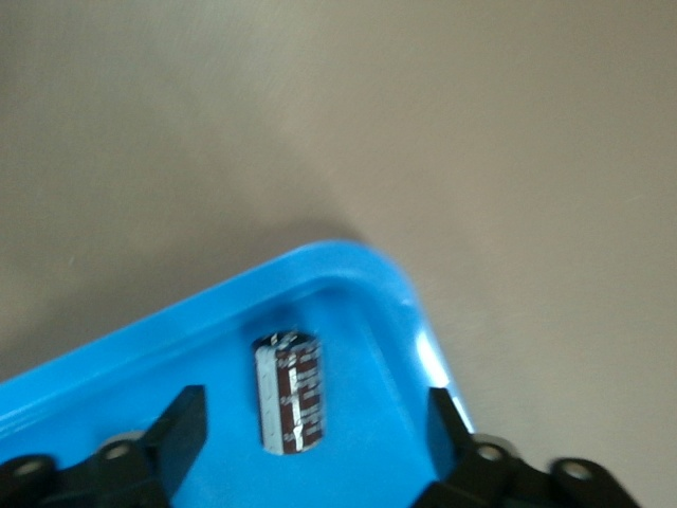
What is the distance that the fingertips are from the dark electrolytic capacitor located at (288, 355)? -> 2.8 cm
